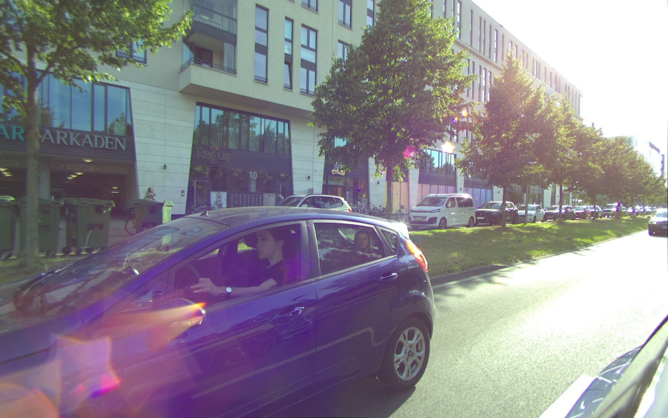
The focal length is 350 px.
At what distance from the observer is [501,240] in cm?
1350

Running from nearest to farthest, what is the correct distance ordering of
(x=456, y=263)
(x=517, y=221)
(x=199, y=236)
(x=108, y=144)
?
(x=199, y=236), (x=456, y=263), (x=108, y=144), (x=517, y=221)

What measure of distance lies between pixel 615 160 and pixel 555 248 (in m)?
26.1

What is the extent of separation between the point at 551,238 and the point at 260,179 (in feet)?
71.9

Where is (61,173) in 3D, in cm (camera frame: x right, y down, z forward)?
(-1896, -215, 2444)

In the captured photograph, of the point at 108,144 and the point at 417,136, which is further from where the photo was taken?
the point at 108,144

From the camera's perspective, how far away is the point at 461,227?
1826 centimetres

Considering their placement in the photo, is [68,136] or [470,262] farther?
[68,136]

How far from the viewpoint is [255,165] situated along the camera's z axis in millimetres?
23668

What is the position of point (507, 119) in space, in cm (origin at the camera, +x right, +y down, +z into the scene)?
(909, -418, 1763)

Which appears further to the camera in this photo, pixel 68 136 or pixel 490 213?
pixel 490 213

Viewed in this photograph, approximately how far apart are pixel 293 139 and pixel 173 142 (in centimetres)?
847

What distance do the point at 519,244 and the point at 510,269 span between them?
15.7ft

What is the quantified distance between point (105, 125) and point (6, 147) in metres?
4.05

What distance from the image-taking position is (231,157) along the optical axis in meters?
22.5

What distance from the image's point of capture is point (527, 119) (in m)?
18.0

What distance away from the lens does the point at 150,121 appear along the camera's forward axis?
63.2 ft

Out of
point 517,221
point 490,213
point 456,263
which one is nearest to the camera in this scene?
point 456,263

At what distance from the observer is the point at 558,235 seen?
1647 centimetres

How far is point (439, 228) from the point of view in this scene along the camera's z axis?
678 inches

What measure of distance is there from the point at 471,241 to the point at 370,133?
550 centimetres

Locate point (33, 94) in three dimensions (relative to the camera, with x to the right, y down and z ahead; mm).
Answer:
(-5330, -1918, 6221)

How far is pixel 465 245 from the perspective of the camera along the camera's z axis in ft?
39.3
